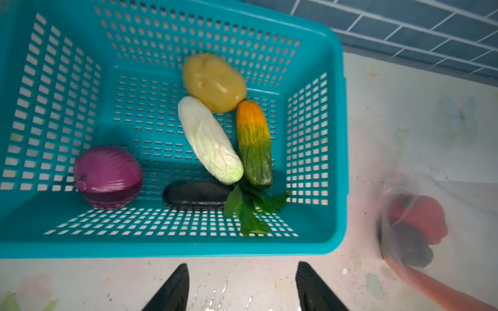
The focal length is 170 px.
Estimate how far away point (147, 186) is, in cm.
25.8
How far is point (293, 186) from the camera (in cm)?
27.2
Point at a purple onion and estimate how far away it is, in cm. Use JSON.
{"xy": [108, 177], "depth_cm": 19.7}
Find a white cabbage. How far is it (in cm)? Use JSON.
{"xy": [210, 140], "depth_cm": 23.8}
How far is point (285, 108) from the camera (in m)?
0.306
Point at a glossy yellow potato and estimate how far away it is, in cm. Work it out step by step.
Location: (214, 80)
Endpoints: (198, 99), (227, 63)
Size in pixels = √((227 - 198)² + (99 - 63)²) = 46 px
Real size ≈ 6.1 cm
Depth = focal length · real size / size in pixels = 170 · 6.1 / 46 = 22.5 cm
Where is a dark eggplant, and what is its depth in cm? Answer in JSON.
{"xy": [196, 195], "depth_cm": 23.1}
